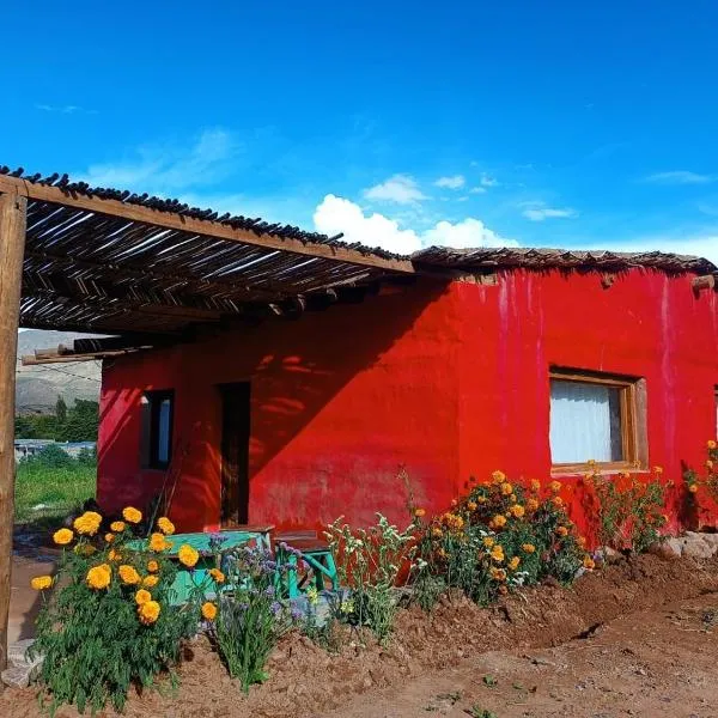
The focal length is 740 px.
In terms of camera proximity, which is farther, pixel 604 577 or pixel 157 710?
pixel 604 577

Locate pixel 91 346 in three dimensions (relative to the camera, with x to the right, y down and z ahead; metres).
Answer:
(-3.84, -0.18, 10.60)

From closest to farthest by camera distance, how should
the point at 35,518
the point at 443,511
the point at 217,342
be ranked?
the point at 443,511 → the point at 217,342 → the point at 35,518

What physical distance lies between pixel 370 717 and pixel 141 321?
5884 mm

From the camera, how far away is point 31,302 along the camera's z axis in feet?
23.2

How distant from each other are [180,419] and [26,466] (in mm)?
18261

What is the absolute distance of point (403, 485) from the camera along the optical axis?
6641 millimetres

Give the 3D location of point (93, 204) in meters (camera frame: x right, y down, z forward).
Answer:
(-1.52, -0.89, 4.24)

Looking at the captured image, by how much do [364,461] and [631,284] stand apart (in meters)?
3.63

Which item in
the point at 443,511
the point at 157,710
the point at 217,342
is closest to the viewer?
the point at 157,710

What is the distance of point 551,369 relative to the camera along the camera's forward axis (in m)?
7.23

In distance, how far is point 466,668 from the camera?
4.75 metres

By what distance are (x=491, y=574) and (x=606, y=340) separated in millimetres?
3347

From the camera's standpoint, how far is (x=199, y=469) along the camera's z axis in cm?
935

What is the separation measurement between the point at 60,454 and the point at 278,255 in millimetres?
24132

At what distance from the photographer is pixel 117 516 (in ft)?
35.5

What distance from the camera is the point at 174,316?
825 cm

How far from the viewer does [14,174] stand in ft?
13.0

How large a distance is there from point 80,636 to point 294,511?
4.21 meters

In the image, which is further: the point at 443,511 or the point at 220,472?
the point at 220,472

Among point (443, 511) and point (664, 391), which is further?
point (664, 391)

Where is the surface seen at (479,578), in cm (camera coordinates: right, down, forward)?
(89, 163, 550)

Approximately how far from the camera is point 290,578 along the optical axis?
5477mm
